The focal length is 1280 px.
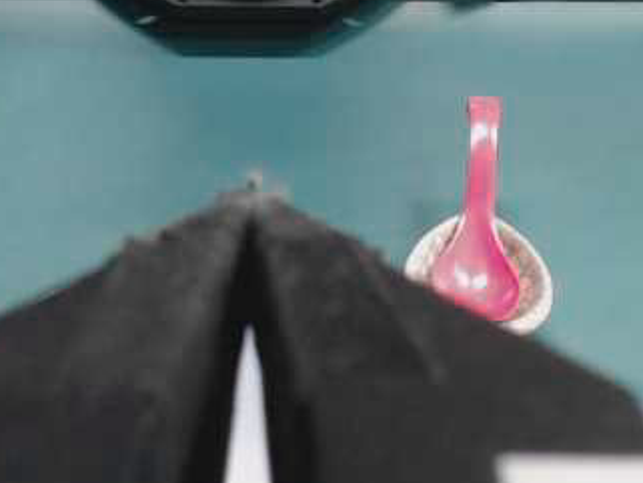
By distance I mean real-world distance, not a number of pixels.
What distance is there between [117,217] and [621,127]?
26.2cm

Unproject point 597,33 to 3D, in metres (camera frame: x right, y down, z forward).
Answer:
(0.159, -0.120, 0.740)

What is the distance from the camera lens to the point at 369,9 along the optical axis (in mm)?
753

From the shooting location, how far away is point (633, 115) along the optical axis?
2.173ft

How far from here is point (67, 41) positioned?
2.300 ft

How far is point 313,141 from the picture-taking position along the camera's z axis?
2.054 ft

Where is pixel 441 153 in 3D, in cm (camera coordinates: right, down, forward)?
(5.8, -4.3, 62.3)

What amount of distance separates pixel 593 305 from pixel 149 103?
25.1 centimetres

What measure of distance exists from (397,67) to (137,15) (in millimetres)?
157

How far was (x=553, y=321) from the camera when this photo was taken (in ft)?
1.711

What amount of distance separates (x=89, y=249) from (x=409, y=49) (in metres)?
0.251

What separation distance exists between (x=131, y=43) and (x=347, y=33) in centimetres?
12.3

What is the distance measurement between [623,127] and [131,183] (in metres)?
0.251

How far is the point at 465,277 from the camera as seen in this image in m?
0.506

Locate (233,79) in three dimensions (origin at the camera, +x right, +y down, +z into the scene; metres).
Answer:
(-0.047, -0.086, 0.674)

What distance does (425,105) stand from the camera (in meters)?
0.663

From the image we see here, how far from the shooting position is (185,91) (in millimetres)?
661

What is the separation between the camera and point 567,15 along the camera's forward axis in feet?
2.482
